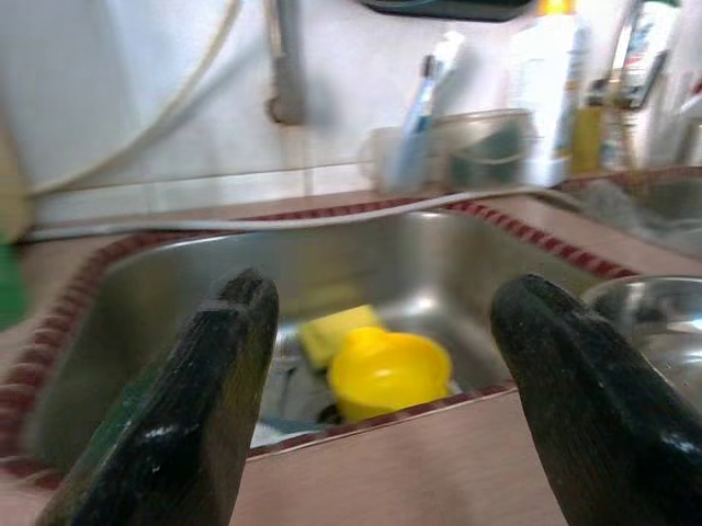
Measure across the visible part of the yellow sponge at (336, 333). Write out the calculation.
True size ≈ 9.9 cm
Edge pixels: (305, 350), (376, 314)
Size in the image = sqrt((376 - 305)^2 + (350 - 314)^2) = 80 px
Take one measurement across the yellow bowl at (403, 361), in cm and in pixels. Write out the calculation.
True size ≈ 11.2 cm
Edge pixels: (329, 382), (444, 351)
Size in the image = sqrt((444 - 329)^2 + (382 - 351)^2) = 119 px
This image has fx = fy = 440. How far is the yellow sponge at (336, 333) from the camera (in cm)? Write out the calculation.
Depth = focal length * true size / size in the image = 440 * 9.9 / 80 = 54.5 cm
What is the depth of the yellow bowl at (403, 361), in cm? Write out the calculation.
Depth = focal length * true size / size in the image = 440 * 11.2 / 119 = 41.4 cm
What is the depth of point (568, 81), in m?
0.530
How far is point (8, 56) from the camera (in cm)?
43.4
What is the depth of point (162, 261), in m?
0.452
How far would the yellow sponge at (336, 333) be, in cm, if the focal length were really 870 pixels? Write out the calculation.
Depth = focal length * true size / size in the image = 870 * 9.9 / 80 = 107.7 cm
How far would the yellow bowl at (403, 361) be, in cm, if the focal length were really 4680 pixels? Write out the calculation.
Depth = focal length * true size / size in the image = 4680 * 11.2 / 119 = 440.5 cm
